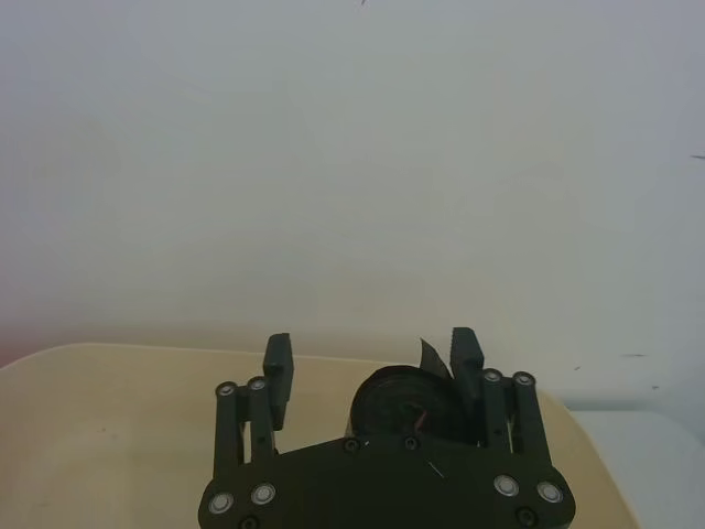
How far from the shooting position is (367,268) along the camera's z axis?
0.246 meters

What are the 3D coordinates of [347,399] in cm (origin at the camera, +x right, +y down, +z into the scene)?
(-0.5, 9.0, 28.8)

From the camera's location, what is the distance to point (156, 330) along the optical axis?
0.936 feet

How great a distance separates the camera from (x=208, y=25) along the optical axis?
0.172 m

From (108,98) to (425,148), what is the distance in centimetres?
14.5

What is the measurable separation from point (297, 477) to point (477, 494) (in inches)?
1.71

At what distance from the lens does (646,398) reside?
1.007 feet

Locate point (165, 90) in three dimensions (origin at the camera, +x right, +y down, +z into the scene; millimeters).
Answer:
(-83, -76, 189)

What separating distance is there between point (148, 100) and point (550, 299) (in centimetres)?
23.7

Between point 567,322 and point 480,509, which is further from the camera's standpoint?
point 567,322

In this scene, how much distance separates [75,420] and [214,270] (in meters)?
0.141

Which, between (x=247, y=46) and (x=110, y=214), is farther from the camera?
(x=110, y=214)

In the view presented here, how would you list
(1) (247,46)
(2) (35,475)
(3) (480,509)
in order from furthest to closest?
(2) (35,475) > (1) (247,46) > (3) (480,509)

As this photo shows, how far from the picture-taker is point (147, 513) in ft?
0.846

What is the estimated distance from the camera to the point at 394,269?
0.245m

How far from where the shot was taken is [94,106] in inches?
7.67

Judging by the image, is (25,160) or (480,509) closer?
(480,509)

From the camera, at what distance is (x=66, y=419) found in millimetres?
274

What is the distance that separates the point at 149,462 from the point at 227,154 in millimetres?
210

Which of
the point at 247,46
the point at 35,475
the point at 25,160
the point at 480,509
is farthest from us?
the point at 35,475

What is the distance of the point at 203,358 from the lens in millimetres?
267

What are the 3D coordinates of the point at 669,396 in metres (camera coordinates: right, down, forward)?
(0.224, 0.094, 0.305)

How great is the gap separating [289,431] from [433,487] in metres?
0.220
